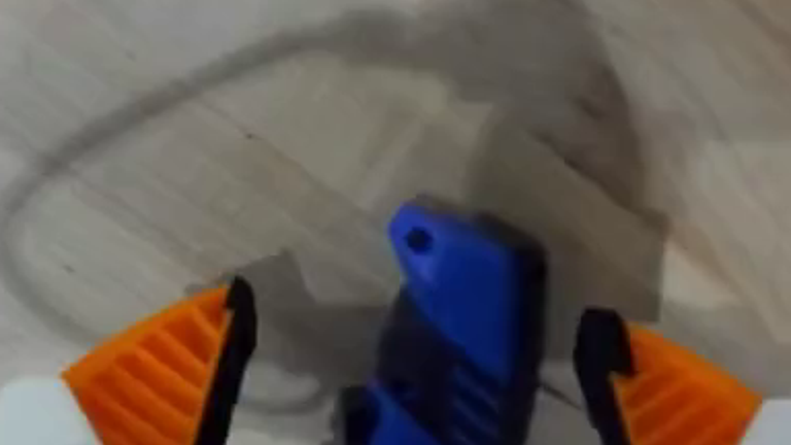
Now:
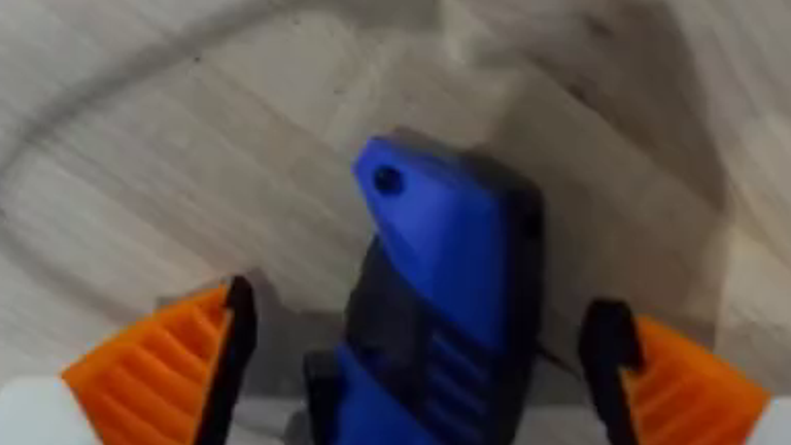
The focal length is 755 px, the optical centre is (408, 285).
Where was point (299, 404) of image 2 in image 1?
[332, 434]
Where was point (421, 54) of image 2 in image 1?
[441, 131]
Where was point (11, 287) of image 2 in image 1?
[72, 333]
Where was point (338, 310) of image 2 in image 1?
[365, 349]
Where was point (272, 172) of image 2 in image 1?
[310, 230]
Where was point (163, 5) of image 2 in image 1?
[220, 90]
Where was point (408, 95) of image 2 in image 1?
[428, 165]
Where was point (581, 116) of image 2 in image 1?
[575, 182]
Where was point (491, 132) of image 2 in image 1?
[497, 193]
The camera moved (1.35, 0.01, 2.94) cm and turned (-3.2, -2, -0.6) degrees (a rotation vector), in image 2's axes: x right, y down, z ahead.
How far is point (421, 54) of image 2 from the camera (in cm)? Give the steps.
In image 1: (441, 131)
Lens distortion: small
Without the rotation = (441, 131) rotated by (3.2, 2, 0.6) degrees = (470, 87)
Parallax in x = 470 − 421 = 49 px
Pixels from centre = 470 − 408 = 62 px
Depth = (focal length × move right − pixels from centre × move ahead) / parallax = (755 × 1.35 − 62 × 2.94) / 49 = (1019.25 − 182.28) / 49 = 836.97 / 49 = 17.1 cm
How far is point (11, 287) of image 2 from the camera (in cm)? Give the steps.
In image 1: (72, 333)
Lens distortion: small
Without the rotation = (72, 333) rotated by (3.2, 2, 0.6) degrees = (103, 287)
Parallax in x = 103 − 11 = 92 px
Pixels from centre = 103 − 408 = -305 px
Depth = (focal length × move right − pixels from centre × move ahead) / parallax = (755 × 1.35 − (-305) × 2.94) / 92 = (1019.25 − (-896.7)) / 92 = 1915.95 / 92 = 20.8 cm
